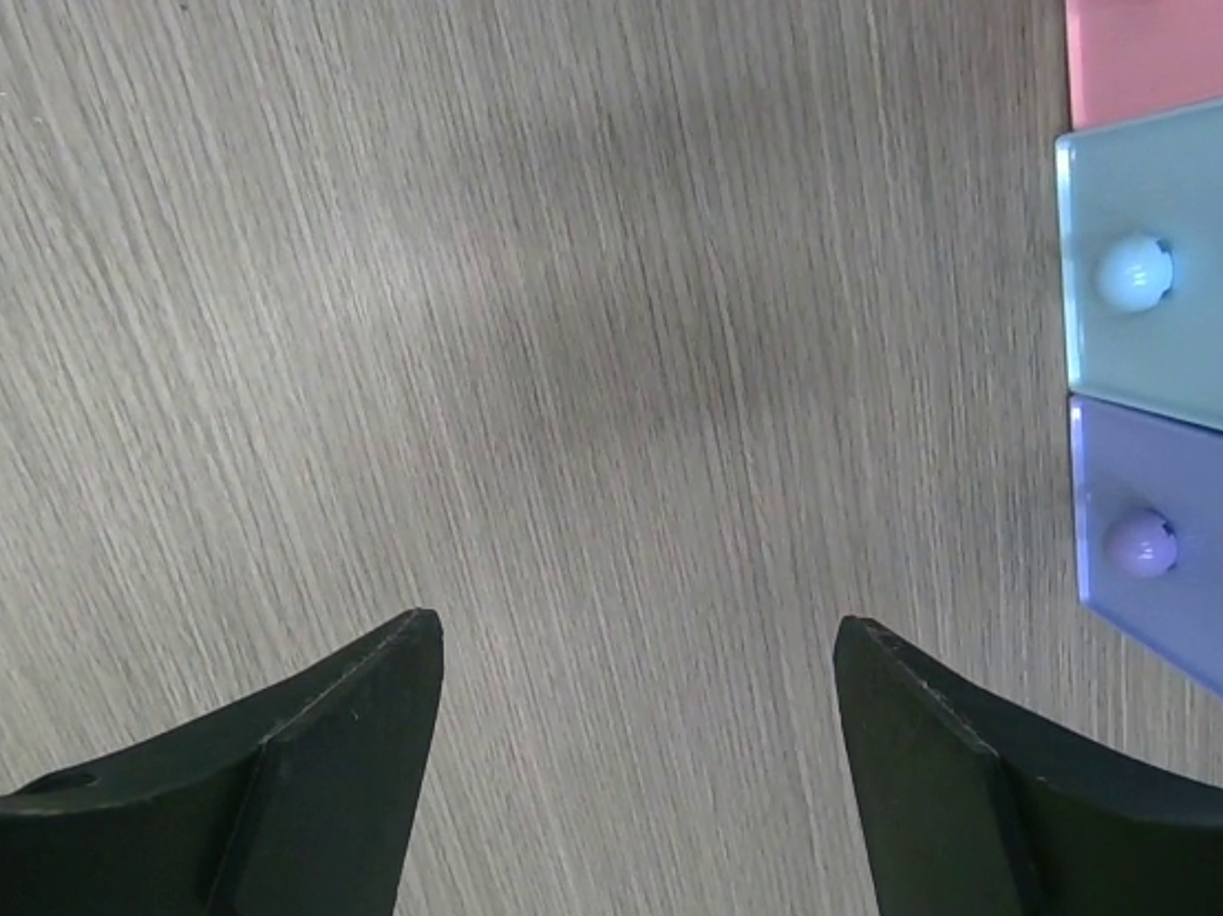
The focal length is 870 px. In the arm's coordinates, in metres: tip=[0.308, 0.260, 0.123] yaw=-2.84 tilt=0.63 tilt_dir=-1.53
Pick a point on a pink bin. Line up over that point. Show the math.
Pink bin: pixel (1144, 56)
Going straight down, the gripper lands at: (574, 494)
Error right in the picture ~ 0.137 m
Error up in the picture ~ 0.113 m
Picture right, in the arm's axes = (cos(yaw), sin(yaw)) = (cos(-2.84), sin(-2.84)) = (-0.955, -0.297)
Picture up, in the arm's axes = (-sin(yaw), cos(yaw)) = (0.297, -0.955)
Move = error right * picture right + error up * picture up = 0.137 * (-0.955, -0.297) + 0.113 * (0.297, -0.955) = (-0.097, -0.149) m
Goal = tip + move = (0.308, 0.260) + (-0.097, -0.149) = (0.211, 0.111) m
Distance to move = sqrt((-0.097)**2 + (-0.149)**2) = 0.178 m
Lined up to begin with (within 0.02 m)? 0.178 >= 0.02, so no
